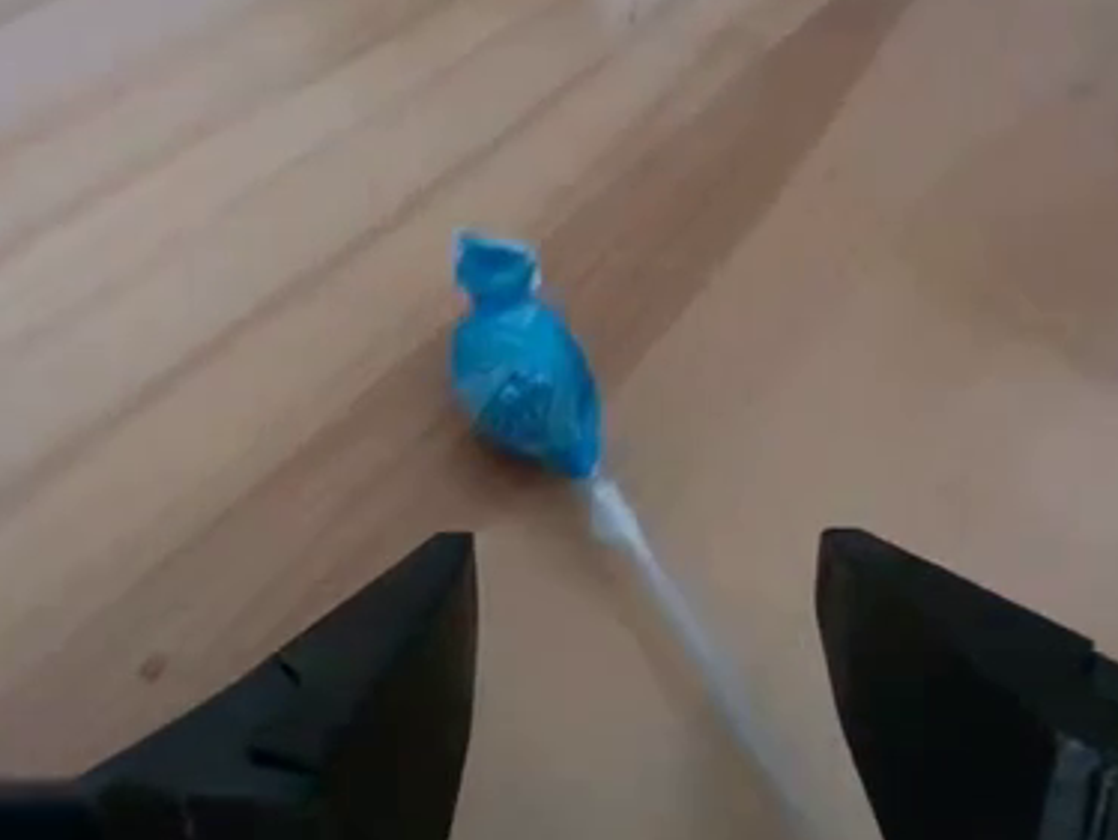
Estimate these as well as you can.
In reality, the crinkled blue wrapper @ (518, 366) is 0.018 meters wide.
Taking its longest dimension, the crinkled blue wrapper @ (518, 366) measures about 0.030 meters.
